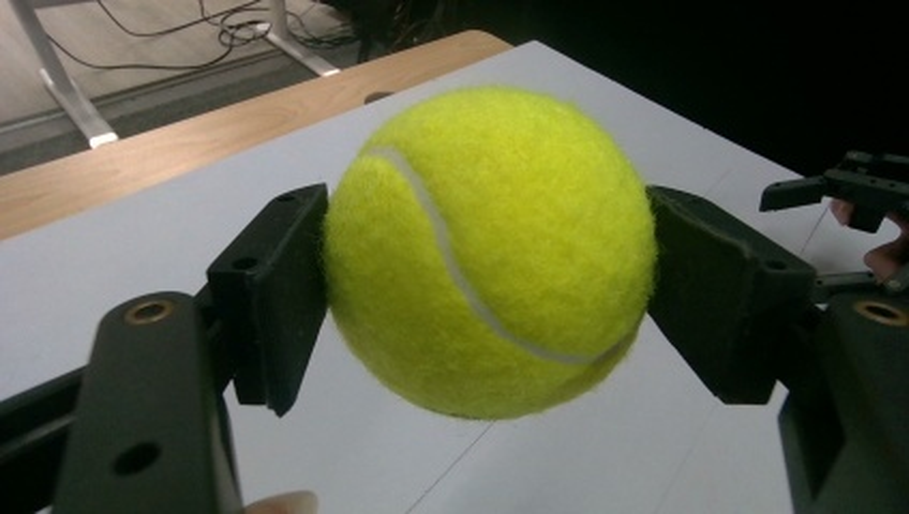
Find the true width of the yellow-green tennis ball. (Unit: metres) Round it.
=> 0.07 meters
